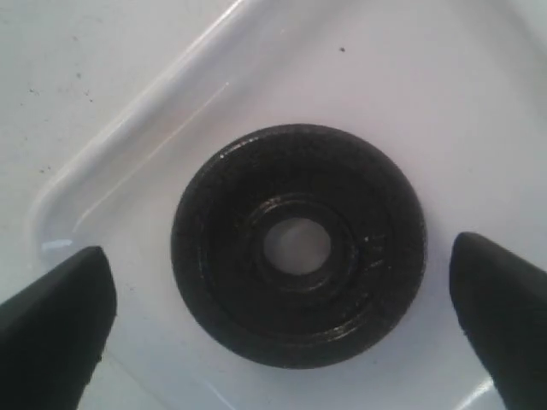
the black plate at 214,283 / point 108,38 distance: 10.0 cm
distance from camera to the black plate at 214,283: 15.0 cm
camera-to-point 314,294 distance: 15.0 cm
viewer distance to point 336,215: 14.7 cm
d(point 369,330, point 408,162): 6.3 cm
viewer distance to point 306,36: 15.5 cm
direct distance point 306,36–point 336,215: 6.7 cm
